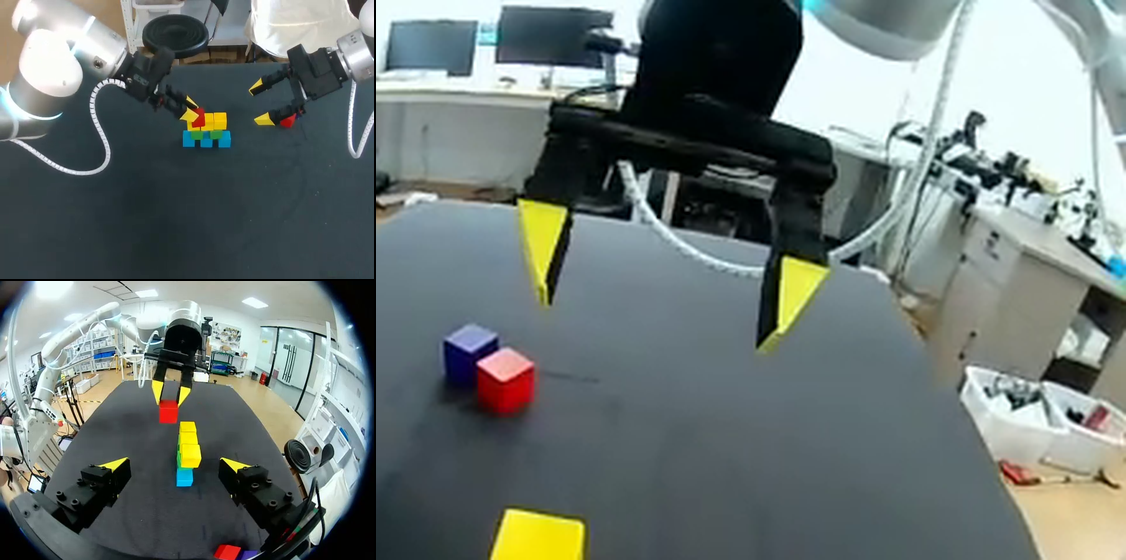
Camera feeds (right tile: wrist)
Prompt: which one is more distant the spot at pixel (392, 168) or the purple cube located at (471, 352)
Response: I'd go with the spot at pixel (392, 168).

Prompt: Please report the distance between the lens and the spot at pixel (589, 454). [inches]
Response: 12.7 in from the camera.

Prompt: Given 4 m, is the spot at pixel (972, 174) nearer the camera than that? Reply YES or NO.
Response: YES

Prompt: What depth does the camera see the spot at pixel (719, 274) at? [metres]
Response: The camera is 0.638 m from the spot at pixel (719, 274).

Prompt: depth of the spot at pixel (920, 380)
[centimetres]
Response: Roughly 53.8 cm from the viewpoint.

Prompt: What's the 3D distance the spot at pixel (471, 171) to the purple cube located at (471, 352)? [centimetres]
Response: Best guess: 322.3 cm.

